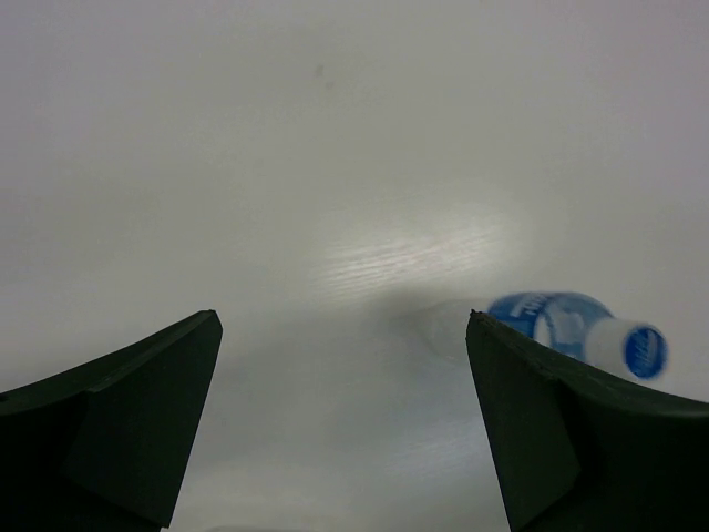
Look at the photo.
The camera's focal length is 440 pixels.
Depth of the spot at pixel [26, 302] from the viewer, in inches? 13.1 in
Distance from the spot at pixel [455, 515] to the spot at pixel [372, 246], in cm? 25.5 cm
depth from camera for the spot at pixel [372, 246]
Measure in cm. 39.5 cm
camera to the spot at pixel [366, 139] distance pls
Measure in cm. 40.3 cm
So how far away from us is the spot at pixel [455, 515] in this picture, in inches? 15.3 in
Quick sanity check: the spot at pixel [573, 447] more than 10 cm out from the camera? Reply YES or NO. NO
